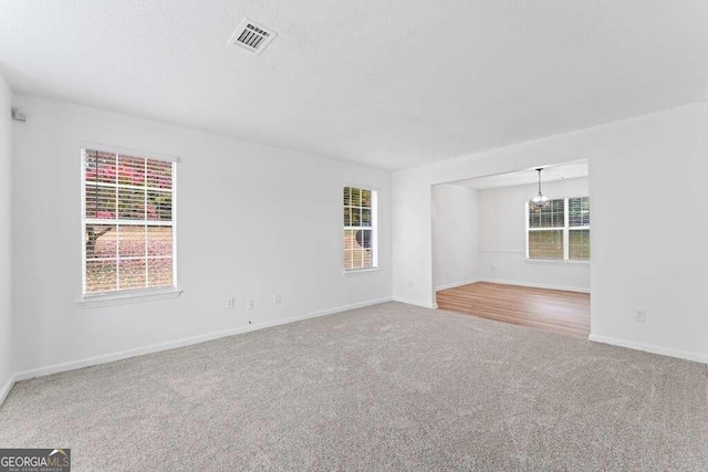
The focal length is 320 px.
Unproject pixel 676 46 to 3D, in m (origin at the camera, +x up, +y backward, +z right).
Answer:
(1.28, -2.14, 2.18)

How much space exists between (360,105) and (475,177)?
8.64 ft

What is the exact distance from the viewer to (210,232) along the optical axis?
386 centimetres

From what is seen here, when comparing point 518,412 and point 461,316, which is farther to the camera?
point 461,316

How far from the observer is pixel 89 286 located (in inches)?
123

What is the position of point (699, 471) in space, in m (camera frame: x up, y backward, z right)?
(-1.22, -1.63, 1.78)

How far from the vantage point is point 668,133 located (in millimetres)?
3236

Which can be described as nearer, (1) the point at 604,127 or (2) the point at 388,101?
(2) the point at 388,101

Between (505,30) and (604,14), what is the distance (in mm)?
531

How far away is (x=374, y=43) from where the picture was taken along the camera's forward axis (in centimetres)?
209

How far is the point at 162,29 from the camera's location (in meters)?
1.94

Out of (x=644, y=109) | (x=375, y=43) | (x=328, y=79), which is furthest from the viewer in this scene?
(x=644, y=109)

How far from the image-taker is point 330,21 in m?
1.88

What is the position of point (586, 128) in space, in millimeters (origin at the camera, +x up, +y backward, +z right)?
(1264, -3730, 2743)

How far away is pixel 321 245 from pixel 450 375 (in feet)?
9.24

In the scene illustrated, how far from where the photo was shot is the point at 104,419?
216cm

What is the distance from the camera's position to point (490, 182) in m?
7.56

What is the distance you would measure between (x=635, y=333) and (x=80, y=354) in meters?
5.70

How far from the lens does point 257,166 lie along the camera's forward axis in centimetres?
427

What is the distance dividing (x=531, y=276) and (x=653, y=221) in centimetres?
475

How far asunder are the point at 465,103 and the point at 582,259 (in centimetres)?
595

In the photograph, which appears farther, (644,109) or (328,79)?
(644,109)

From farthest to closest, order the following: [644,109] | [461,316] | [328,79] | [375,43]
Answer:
1. [461,316]
2. [644,109]
3. [328,79]
4. [375,43]
